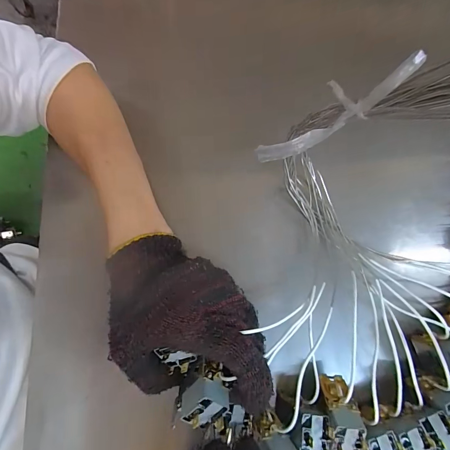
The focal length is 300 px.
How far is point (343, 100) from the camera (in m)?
0.179
